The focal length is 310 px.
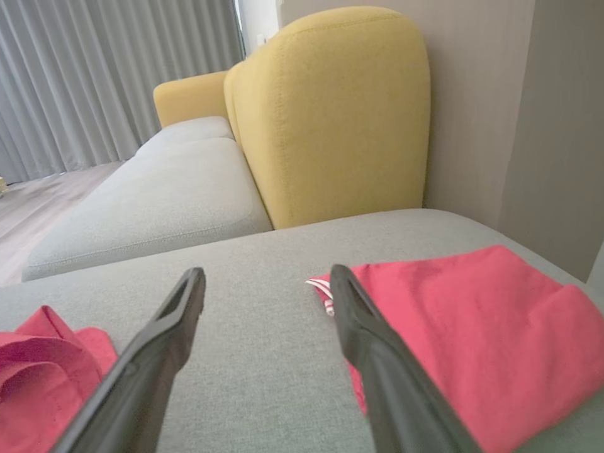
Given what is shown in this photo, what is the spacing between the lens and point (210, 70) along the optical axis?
3399mm

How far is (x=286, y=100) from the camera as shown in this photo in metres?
0.544

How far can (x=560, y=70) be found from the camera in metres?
0.459

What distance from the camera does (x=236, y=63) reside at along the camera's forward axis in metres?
3.430

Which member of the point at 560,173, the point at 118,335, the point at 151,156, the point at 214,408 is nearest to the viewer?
the point at 214,408

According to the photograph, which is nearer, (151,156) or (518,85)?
(518,85)

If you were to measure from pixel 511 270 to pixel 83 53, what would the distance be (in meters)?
4.056

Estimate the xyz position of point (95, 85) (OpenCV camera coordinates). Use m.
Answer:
(-2.185, -1.507, 3.133)

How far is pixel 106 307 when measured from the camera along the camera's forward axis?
337mm

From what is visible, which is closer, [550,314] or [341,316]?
[341,316]

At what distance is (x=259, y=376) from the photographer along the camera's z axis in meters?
0.244

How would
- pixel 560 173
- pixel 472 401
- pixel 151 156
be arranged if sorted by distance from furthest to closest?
pixel 151 156 > pixel 560 173 > pixel 472 401

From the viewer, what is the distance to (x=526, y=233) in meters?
0.562

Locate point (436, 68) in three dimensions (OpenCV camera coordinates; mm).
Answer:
(236, -280, 599)

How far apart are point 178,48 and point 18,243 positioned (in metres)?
2.597

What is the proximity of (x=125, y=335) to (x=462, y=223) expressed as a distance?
480mm

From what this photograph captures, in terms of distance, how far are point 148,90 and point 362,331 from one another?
3.945 m

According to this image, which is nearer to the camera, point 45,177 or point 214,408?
point 214,408

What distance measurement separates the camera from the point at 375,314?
8.6cm

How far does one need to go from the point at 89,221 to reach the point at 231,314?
57.4cm

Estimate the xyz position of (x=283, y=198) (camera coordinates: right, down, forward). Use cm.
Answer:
(-3.9, -5.6, 63.0)

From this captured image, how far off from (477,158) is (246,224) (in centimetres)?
43.8

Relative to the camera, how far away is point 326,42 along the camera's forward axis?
52.4cm
